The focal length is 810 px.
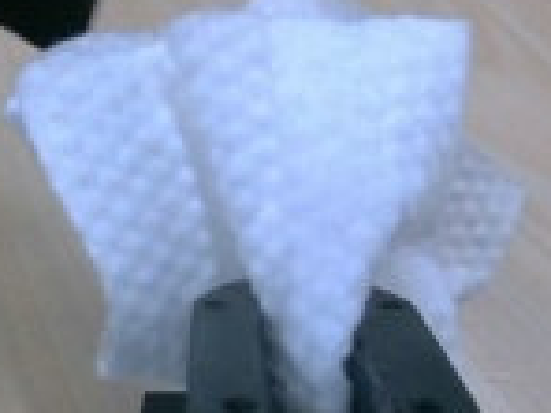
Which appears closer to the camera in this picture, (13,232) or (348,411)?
(348,411)

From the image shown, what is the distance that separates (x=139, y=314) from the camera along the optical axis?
10.0 centimetres

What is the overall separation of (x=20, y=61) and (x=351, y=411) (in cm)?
23.0

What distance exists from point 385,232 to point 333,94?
1.8 centimetres

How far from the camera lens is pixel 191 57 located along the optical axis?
9.9 cm

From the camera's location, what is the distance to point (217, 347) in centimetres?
8.3

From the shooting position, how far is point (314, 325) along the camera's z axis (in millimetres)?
91

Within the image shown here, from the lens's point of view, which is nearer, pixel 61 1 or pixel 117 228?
pixel 117 228

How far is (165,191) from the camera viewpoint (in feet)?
0.328

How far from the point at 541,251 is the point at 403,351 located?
0.393 feet

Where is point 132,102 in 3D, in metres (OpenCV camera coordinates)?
(-0.017, -0.012, 0.099)

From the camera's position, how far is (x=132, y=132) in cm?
9.9

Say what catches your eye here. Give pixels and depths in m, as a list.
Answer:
- white wipe (277,135): 0.098 m

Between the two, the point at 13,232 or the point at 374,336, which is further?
the point at 13,232

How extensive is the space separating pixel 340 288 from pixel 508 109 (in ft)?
0.491

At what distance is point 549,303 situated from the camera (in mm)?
183

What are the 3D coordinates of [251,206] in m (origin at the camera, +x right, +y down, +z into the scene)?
(-0.003, 0.000, 0.096)

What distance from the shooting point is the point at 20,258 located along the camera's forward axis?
217mm
